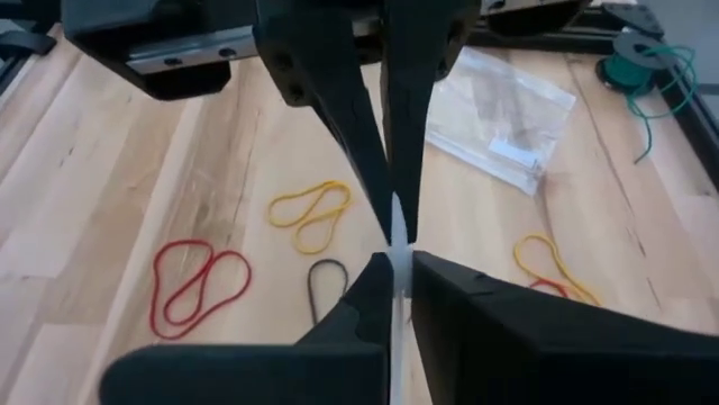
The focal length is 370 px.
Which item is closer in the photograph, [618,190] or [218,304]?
[218,304]

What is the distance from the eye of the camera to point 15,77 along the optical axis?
38.0 cm

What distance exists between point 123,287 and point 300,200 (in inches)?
6.03

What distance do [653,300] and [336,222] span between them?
0.270 meters

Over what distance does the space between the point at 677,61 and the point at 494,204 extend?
0.952 ft

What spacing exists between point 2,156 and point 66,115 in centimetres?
6.4

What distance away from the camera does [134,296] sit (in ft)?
0.898

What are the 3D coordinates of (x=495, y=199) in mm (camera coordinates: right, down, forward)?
(126, -5, 337)

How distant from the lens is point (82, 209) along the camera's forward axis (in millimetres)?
308

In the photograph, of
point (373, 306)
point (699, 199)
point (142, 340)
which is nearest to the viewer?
point (373, 306)

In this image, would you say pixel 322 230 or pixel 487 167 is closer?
pixel 322 230

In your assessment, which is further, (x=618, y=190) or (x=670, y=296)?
(x=618, y=190)

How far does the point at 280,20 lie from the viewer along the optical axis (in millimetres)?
106

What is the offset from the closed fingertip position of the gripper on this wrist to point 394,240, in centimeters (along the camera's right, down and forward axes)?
(0.1, -0.7, 1.2)

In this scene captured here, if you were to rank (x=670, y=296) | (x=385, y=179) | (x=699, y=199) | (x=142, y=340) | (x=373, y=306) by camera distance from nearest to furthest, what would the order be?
(x=373, y=306) → (x=385, y=179) → (x=142, y=340) → (x=670, y=296) → (x=699, y=199)

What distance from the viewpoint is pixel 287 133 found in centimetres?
36.4

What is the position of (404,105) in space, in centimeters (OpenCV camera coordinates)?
(1.4, -3.2, 11.7)

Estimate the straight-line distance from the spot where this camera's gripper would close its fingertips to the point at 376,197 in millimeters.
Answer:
24

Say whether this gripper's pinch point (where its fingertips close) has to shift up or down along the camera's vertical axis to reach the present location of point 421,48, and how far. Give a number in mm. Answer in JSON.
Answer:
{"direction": "up", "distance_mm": 67}

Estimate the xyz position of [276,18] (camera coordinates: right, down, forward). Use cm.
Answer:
(-2.5, -5.5, 10.6)

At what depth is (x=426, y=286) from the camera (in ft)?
0.267

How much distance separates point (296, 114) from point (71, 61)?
262 millimetres

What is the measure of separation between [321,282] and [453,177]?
16.0 centimetres

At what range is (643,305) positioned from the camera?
0.961 feet

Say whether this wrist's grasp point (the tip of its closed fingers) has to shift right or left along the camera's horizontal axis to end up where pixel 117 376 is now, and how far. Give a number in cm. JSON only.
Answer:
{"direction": "left", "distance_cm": 3.5}

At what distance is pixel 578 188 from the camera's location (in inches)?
13.73

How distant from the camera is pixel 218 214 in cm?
31.3
